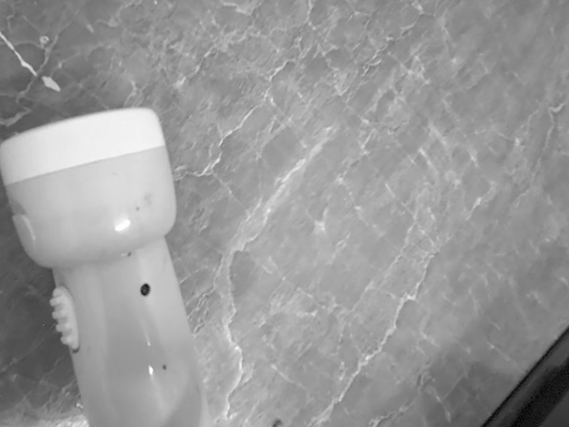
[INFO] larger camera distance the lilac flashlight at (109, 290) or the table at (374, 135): The table
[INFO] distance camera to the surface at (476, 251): 24.1 cm
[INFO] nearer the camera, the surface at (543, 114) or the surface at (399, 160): The surface at (399, 160)
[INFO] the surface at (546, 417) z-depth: 25.3 cm
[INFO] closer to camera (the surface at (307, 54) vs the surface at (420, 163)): The surface at (307, 54)
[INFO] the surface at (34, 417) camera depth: 11.3 cm
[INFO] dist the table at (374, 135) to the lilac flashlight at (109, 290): 14.3 cm
